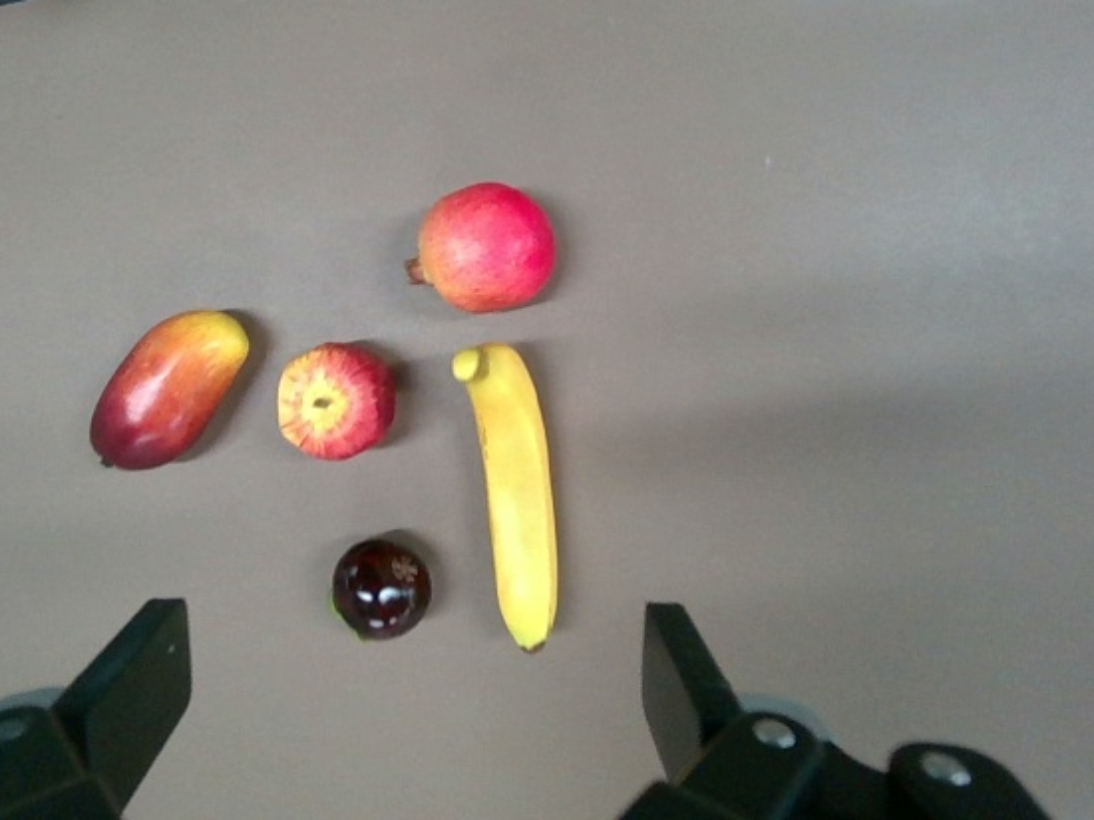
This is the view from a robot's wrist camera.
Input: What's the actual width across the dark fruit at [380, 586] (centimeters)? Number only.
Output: 5.9
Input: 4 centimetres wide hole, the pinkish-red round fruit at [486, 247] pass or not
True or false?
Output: False
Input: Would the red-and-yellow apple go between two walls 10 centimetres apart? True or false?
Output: True
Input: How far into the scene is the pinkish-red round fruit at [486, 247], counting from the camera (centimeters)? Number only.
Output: 41.6
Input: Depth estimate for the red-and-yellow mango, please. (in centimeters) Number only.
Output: 46.0
